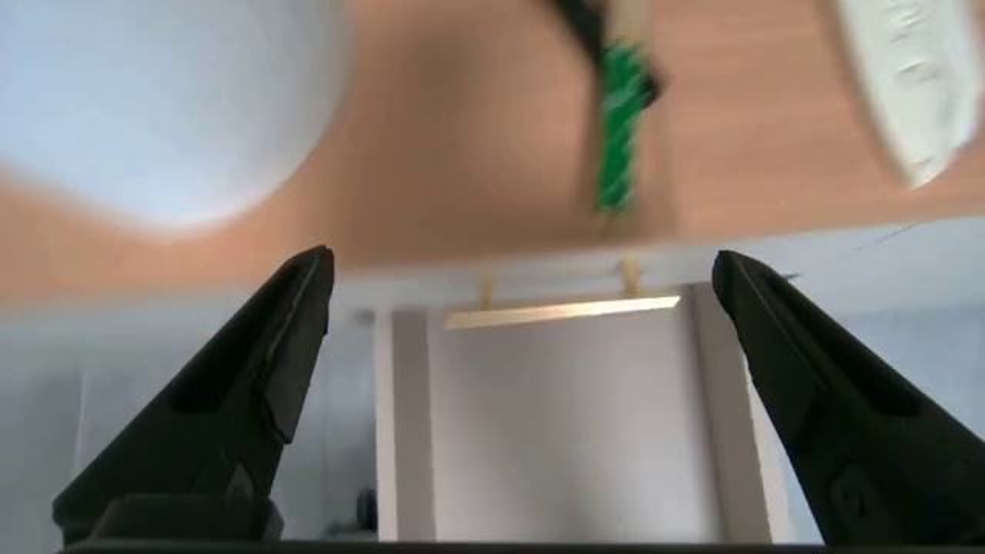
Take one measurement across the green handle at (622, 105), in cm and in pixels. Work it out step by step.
Physical size ≈ 7.3 cm
Edge pixels: (618, 210), (625, 43)
Size in the image = sqrt((625 - 618)^2 + (210 - 43)^2) = 167 px
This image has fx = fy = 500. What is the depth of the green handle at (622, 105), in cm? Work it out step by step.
Depth = focal length * physical size / size in the image = 500 * 7.3 / 167 = 21.9 cm
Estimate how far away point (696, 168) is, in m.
0.203
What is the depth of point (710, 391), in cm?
54.9
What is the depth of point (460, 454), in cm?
59.3
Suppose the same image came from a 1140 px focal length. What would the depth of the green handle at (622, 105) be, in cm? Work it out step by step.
Depth = focal length * physical size / size in the image = 1140 * 7.3 / 167 = 49.8 cm
